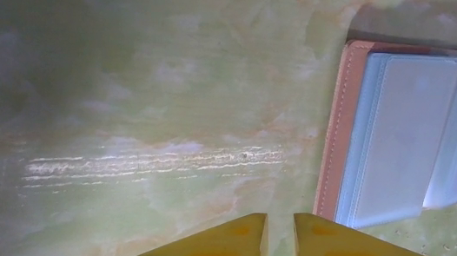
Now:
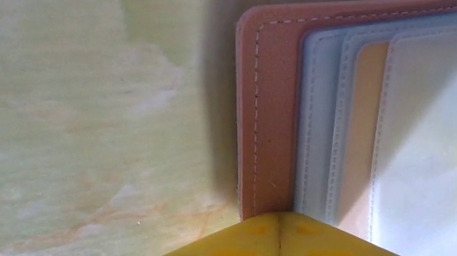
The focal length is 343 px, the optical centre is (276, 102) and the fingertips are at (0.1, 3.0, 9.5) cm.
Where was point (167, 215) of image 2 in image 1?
[292, 135]
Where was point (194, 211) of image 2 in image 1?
[303, 137]
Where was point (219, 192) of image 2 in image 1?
[316, 129]
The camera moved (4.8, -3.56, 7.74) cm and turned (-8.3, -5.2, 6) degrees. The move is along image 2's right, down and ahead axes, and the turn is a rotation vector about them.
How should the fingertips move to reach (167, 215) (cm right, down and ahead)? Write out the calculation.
Same point in image 1: (292, 135)
Lens distortion: small
Corrected for the turn = (292, 135) rotated by (8.3, 5.2, -6) degrees = (324, 82)
Disparity in x = 324 - 167 = 157 px
Pixels from centre = 324 - 276 = 48 px
Depth = (focal length * move right - pixels from centre * move ahead) / disparity = (343 * 4.8 - 48 * 7.74) / 157 = (1646.4 - 371.52) / 157 = 1274.88 / 157 = 8.1 cm
Right of the camera = (x - centre x) * depth / focal length = (167 - 276) * 8.1 / 343 = -2.6 cm
Down from the camera = (y - centre y) * depth / focal length = (215 - 102) * 8.1 / 343 = 2.7 cm
Offset = (right, down, depth) - fingertips = (-2.6, 2.7, 8.1) - (0.1, 3.0, 9.5) = (-2.7, -0.3, -1.4) cm
Between the fingers? maybe
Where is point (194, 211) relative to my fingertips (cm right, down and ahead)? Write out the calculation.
Same point in image 1: (303, 137)
Lens distortion: small
Corrected for the turn = (303, 137) rotated by (8.3, 5.2, -6) degrees = (335, 83)
Disparity in x = 335 - 194 = 141 px
Pixels from centre = 335 - 276 = 59 px
Depth = (focal length * move right - pixels from centre * move ahead) / disparity = (343 * 4.8 - 59 * 7.74) / 141 = (1646.4 - 456.66) / 141 = 1189.74 / 141 = 8.4 cm
Right of the camera = (x - centre x) * depth / focal length = (194 - 276) * 8.4 / 343 = -2.0 cm
Down from the camera = (y - centre y) * depth / focal length = (211 - 102) * 8.4 / 343 = 2.7 cm
Offset = (right, down, depth) - fingertips = (-2.0, 2.7, 8.4) - (0.1, 3.0, 9.5) = (-2.1, -0.3, -1.1) cm
Between the fingers? maybe
